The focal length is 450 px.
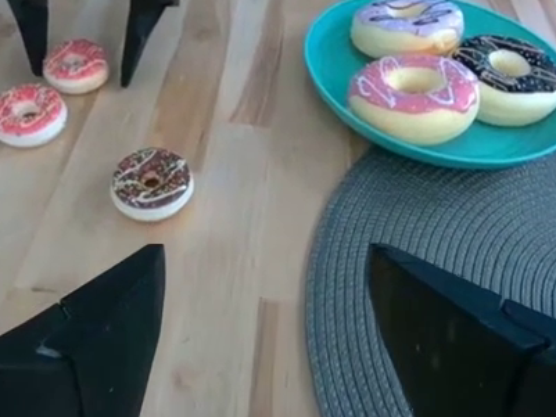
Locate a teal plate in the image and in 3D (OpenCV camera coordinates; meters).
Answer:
[430, 146], at (0.099, -0.041, 0.307)

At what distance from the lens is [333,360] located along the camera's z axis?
23.1 cm

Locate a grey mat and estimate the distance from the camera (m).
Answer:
(513,263), 0.278 m

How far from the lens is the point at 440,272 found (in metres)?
0.093

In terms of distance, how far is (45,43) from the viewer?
12.06 inches

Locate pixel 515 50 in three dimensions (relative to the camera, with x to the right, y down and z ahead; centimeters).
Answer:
(17.4, -11.7, 34.6)

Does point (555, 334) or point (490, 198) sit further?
point (490, 198)

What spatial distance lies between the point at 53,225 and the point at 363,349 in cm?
18.5

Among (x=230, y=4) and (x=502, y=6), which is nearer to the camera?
(x=230, y=4)

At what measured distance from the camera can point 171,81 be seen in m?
0.334

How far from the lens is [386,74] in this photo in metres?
0.311

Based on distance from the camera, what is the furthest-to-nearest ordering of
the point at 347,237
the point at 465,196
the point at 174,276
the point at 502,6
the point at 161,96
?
1. the point at 502,6
2. the point at 161,96
3. the point at 465,196
4. the point at 347,237
5. the point at 174,276

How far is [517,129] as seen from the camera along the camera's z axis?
337 millimetres

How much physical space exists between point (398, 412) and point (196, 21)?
0.329 metres

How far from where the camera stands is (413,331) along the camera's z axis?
0.089m

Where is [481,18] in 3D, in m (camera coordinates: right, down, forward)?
(0.169, -0.159, 0.389)

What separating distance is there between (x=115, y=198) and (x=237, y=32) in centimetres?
20.0

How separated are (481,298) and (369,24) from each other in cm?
30.9

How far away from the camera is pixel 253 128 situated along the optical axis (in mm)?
316
